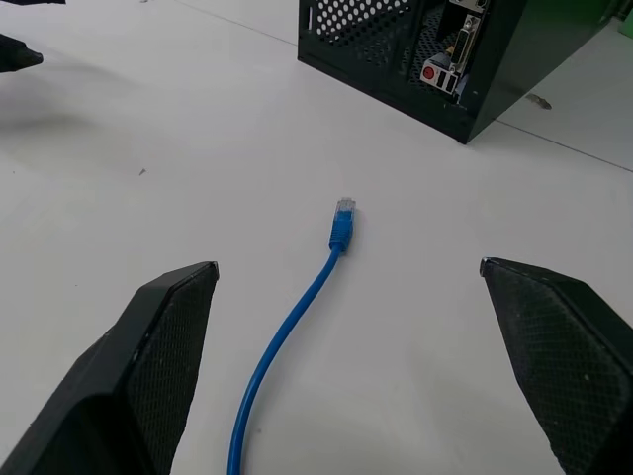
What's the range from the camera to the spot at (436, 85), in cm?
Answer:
That's 29 centimetres.
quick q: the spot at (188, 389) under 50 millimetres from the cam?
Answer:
No.
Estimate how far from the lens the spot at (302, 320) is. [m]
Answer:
Roughly 0.18 metres from the viewpoint.
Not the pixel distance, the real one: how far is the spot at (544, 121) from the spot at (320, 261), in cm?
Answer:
approx 25 centimetres
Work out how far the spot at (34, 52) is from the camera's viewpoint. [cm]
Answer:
Around 26 centimetres.
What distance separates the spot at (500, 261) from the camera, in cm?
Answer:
Roughly 10 centimetres from the viewpoint.
